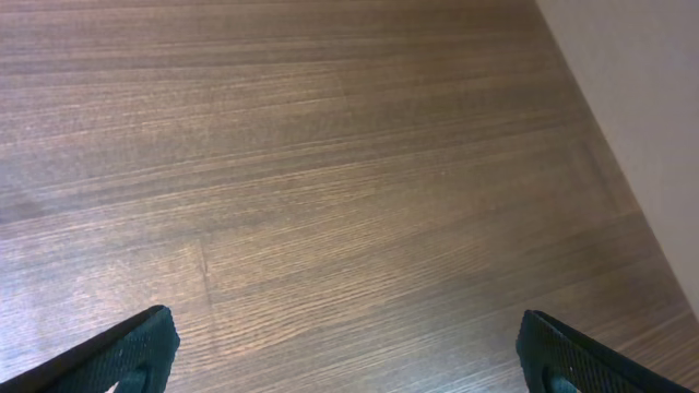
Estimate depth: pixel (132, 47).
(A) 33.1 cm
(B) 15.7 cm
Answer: (A)
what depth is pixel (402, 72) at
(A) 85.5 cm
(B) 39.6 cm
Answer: (B)
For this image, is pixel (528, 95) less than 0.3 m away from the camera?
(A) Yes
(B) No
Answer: (B)
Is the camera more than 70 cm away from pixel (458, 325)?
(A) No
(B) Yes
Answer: (A)
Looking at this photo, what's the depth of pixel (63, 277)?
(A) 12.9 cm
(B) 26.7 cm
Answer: (B)
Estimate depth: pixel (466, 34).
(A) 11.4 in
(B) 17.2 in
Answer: (B)
